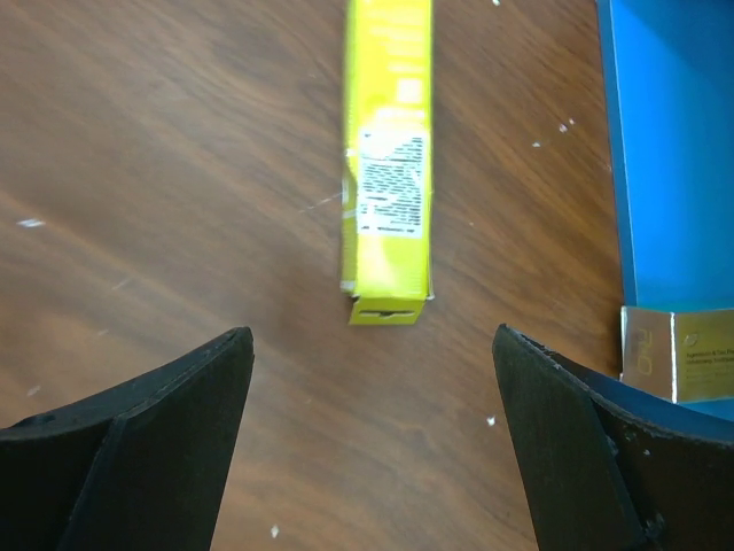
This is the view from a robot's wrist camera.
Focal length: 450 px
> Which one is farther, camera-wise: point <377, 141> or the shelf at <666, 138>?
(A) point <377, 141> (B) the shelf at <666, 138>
B
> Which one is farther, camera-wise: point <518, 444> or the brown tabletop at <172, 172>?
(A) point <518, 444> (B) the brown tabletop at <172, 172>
B
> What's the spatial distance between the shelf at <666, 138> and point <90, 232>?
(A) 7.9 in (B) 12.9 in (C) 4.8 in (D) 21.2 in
B
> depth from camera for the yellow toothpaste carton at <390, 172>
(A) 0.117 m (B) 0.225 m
B
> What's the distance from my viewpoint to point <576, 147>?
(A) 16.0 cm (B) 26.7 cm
B
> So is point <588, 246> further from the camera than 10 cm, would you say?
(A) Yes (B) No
A
